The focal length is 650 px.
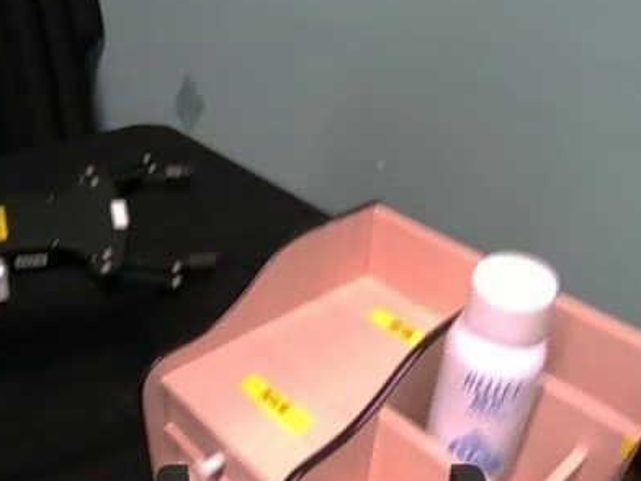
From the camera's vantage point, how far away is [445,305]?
0.412m

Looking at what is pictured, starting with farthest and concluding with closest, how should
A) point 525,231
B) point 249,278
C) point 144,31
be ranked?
point 144,31 > point 249,278 > point 525,231

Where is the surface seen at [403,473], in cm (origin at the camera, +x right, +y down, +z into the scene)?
(4.1, 11.5, 31.4)

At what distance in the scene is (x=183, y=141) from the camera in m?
0.865

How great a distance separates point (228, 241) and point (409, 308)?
27.5cm

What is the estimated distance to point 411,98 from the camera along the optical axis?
59.1 cm

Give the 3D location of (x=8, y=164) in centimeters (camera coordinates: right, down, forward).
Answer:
(-38.2, -9.3, 77.5)

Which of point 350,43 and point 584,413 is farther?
point 350,43

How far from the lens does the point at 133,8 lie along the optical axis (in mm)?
891

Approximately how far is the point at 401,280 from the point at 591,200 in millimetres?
172

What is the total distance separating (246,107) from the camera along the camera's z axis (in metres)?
0.777

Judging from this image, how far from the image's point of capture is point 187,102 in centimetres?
86.9

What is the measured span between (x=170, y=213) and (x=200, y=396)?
0.382 m

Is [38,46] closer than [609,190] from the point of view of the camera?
No

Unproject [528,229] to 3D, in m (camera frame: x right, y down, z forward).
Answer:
(0.173, -0.008, 0.544)

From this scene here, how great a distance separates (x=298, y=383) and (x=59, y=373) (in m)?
0.213

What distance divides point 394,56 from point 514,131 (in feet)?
0.438

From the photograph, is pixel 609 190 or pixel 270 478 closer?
pixel 270 478

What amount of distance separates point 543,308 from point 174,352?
0.652 ft

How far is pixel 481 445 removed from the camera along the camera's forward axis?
0.290m

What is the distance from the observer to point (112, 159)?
79.9cm

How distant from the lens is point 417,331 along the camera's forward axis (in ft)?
1.335

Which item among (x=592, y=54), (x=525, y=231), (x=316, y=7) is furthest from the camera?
(x=316, y=7)
